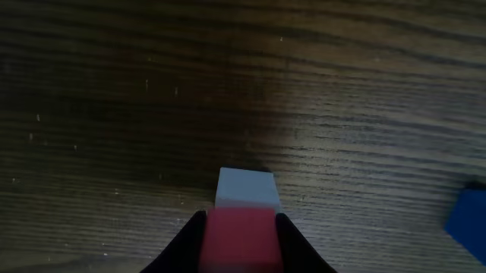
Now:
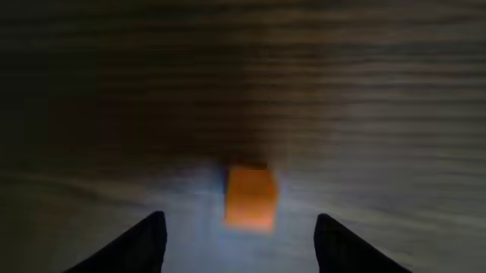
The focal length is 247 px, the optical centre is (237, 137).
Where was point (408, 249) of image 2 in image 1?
out of view
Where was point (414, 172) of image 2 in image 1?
out of view
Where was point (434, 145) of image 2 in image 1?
out of view
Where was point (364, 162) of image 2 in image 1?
out of view
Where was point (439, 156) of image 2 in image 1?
out of view
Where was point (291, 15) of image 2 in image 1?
out of view
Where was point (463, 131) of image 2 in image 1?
out of view
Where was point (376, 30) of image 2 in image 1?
out of view
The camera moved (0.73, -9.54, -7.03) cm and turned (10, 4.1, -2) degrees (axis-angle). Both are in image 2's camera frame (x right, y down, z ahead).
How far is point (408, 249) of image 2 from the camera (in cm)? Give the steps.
Match in image 1: out of view, so can't triangulate
Depth by eye ≈ 18.8 cm
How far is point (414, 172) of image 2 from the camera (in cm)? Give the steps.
Match in image 1: out of view, so can't triangulate
Depth by eye ≈ 18.1 cm
